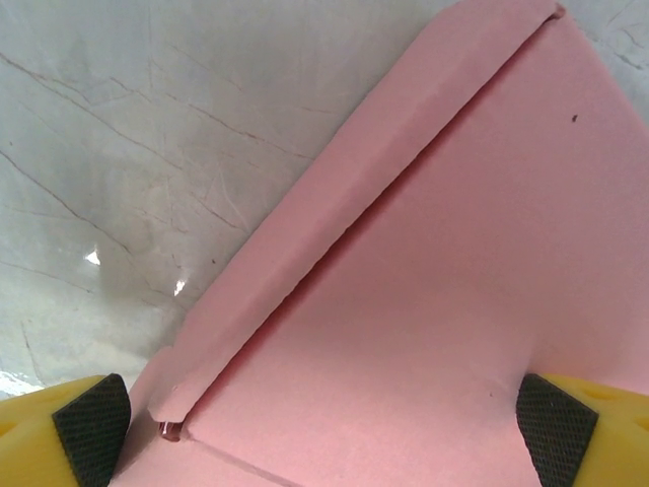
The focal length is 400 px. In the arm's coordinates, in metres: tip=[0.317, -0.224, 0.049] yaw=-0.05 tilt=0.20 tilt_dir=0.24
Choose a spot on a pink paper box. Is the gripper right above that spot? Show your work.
Pink paper box: at (458, 249)
Where the gripper would land: (322, 395)
Gap right in the picture: about 0.029 m
Gap up in the picture: about 0.035 m
Picture right, in the arm's axes = (cos(yaw), sin(yaw)) = (cos(-0.05), sin(-0.05)) = (0.999, -0.050)
Picture up, in the arm's axes = (-sin(yaw), cos(yaw)) = (0.050, 0.999)
Move = gap right * picture right + gap up * picture up = 0.029 * (0.999, -0.050) + 0.035 * (0.050, 0.999) = (0.031, 0.034) m
Goal = tip + move = (0.317, -0.224) + (0.031, 0.034) = (0.348, -0.190) m
Length of the move = sqrt(0.031^2 + 0.034^2) = 0.046 m
Lined up (within 0.02 m)? 0.046 >= 0.02, so no
